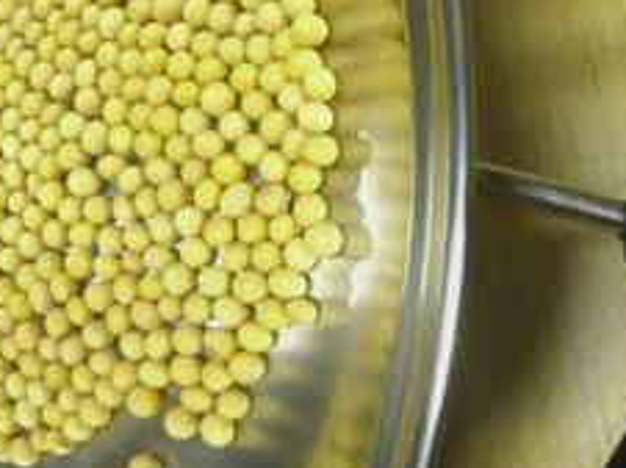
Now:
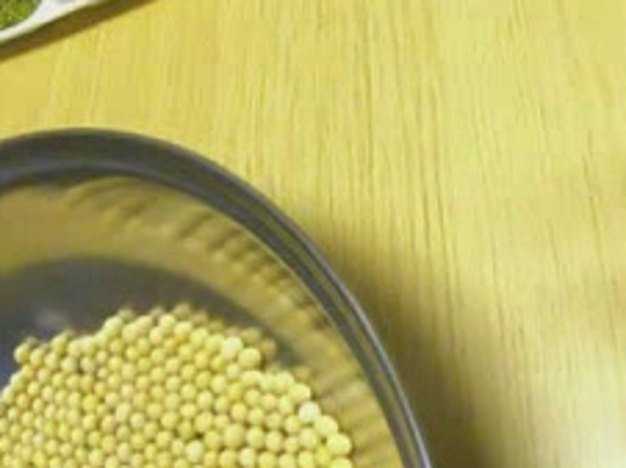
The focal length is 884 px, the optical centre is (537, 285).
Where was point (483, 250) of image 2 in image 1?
out of view
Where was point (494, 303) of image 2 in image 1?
out of view
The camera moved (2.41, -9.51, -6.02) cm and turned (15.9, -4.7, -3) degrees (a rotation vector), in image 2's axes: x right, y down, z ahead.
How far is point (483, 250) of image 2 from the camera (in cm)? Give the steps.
In image 1: out of view, so can't triangulate
Estimated depth ≈ 27.0 cm
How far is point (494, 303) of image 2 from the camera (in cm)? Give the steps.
In image 1: out of view, so can't triangulate
Estimated depth ≈ 26.3 cm
